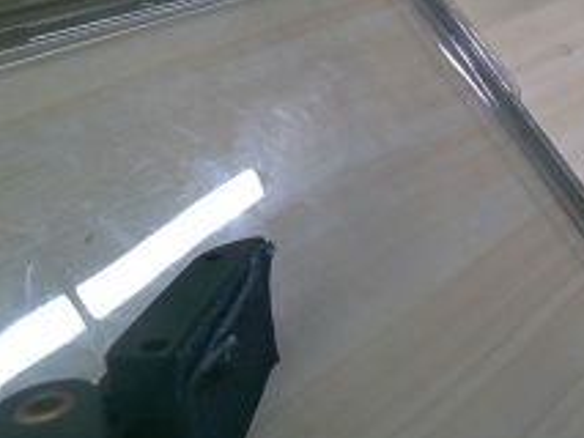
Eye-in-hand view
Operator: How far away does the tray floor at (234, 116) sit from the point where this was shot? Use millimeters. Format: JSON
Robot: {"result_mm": 158}
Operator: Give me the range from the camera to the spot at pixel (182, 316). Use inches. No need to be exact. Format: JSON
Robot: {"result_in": 3}
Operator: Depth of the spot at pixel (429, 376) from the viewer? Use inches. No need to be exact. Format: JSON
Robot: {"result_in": 6}
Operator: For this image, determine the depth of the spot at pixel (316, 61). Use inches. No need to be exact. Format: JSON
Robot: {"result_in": 7}
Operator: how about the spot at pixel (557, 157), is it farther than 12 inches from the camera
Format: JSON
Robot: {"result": false}
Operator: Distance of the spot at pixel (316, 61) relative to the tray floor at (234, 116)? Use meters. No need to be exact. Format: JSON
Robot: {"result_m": 0.03}
